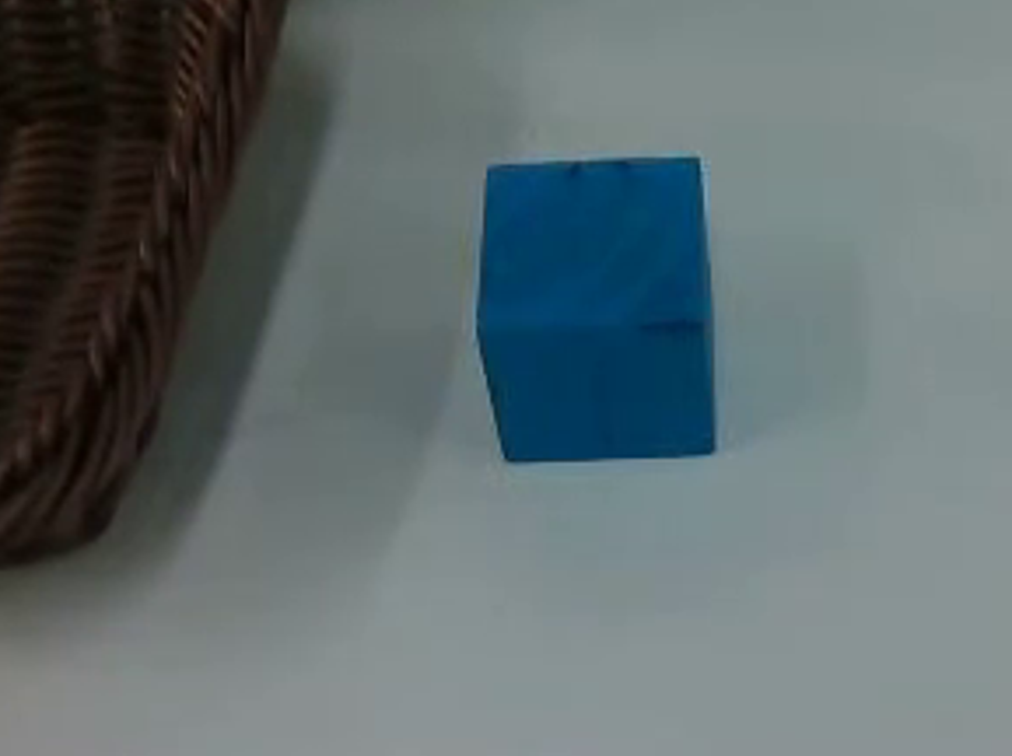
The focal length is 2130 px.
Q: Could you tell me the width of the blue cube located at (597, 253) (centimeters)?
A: Probably around 4.9 cm.
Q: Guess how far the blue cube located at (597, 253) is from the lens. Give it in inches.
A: Around 18.2 in.
